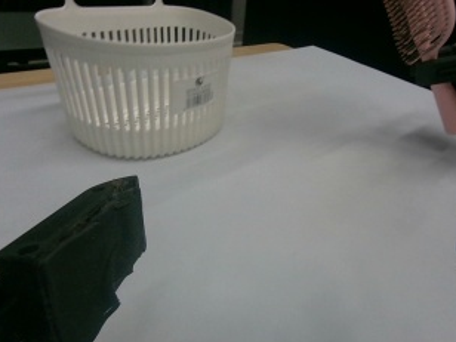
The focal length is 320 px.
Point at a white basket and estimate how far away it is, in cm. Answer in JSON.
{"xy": [138, 57], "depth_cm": 22.4}
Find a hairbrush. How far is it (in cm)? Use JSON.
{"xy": [422, 18], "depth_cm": 28.6}
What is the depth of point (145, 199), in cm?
24.6
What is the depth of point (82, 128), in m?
0.269
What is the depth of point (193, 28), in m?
0.342
